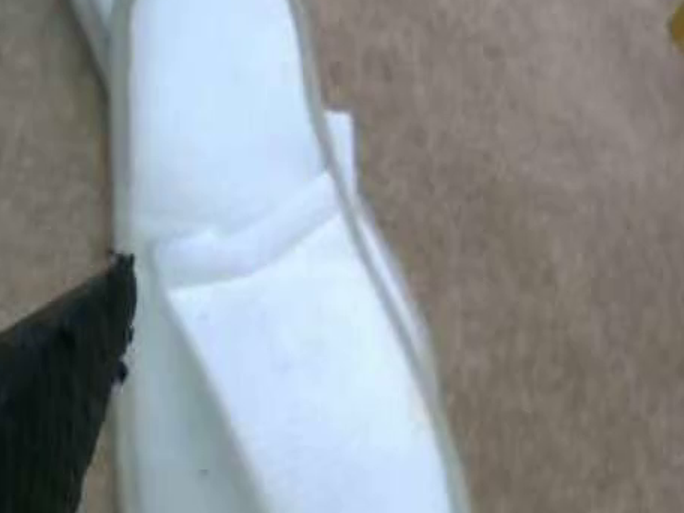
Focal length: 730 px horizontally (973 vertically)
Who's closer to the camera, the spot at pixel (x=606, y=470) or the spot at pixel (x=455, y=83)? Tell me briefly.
The spot at pixel (x=606, y=470), by the look of it.
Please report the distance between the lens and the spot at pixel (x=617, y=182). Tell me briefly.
Estimated at 18.0 inches.
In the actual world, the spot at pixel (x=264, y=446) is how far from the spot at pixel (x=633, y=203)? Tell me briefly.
Estimated: 12.8 inches.
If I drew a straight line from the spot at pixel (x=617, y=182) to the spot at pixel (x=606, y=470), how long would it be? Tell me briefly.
Roughly 6.9 inches in a straight line.
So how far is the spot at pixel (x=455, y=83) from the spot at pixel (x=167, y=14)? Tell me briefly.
~7.6 inches
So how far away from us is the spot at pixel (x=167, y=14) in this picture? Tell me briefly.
Its depth is about 11.5 inches.
